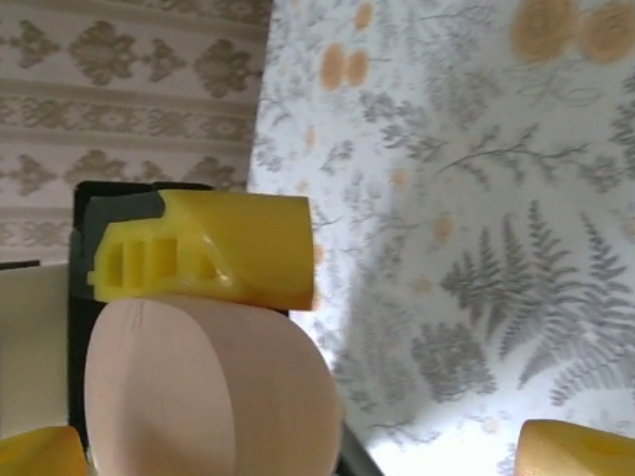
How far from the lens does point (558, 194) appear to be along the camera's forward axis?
293 millimetres

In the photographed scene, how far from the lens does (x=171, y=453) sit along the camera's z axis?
8.8 cm

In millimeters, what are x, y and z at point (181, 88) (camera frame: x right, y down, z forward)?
(-160, -176, 658)

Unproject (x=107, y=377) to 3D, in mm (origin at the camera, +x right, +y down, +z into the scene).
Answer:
(-40, 26, 106)

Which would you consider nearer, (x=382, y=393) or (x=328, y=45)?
(x=382, y=393)

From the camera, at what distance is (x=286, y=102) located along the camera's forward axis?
0.564m

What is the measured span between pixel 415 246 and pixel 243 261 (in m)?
0.296

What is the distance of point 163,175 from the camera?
2.257 feet

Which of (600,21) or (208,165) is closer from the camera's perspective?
(600,21)

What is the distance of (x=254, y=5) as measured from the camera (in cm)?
65.9

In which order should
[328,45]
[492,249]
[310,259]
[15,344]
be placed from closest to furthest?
[310,259] < [15,344] < [492,249] < [328,45]

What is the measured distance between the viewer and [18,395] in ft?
0.512

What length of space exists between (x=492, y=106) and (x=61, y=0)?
18.40 inches

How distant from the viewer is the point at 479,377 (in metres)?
0.342

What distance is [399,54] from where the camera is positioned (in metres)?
0.404

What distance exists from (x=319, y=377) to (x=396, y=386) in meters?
0.339

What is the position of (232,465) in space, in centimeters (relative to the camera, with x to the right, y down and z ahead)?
(-1.2, 3.2, 7.9)

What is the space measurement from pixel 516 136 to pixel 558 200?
0.148ft

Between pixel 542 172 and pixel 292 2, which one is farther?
pixel 292 2

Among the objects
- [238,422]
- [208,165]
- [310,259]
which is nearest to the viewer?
[238,422]

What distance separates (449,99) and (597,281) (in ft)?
0.484

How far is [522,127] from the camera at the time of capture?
1.024 ft

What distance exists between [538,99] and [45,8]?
500mm
